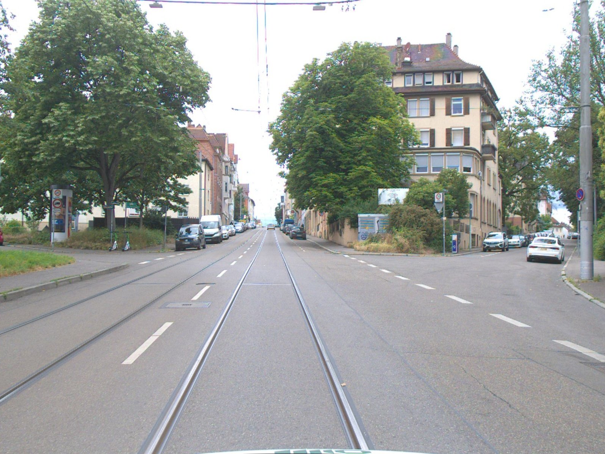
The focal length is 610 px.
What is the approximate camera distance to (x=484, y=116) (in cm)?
6683

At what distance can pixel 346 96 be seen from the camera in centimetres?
5254

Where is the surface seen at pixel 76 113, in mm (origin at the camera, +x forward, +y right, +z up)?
(36995, -13813, 6593)

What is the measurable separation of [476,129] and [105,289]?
189ft

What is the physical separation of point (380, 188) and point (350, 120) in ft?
33.0

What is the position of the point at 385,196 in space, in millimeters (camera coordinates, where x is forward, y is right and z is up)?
(48916, 6600, 2283)

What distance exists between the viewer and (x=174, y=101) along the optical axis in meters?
40.7

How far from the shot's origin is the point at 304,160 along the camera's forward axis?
51677 mm

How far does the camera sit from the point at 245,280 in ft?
58.4

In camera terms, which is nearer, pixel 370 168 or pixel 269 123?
pixel 370 168

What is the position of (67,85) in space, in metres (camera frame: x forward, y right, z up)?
(38.36, -14.90, 8.55)

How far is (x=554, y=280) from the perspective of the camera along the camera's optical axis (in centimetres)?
2166

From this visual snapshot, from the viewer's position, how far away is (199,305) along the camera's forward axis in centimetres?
1188

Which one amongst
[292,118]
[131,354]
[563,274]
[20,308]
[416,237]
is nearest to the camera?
[131,354]

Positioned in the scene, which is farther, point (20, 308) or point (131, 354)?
point (20, 308)

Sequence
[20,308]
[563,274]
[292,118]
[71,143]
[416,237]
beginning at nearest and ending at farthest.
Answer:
[20,308] → [563,274] → [71,143] → [416,237] → [292,118]

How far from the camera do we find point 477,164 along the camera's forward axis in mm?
65555

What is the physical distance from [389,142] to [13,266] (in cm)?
3823

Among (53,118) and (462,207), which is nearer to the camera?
(53,118)

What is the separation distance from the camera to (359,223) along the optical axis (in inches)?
1834

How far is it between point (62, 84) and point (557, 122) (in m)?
37.3

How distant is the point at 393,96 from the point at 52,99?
105 feet

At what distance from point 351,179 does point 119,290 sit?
124 feet
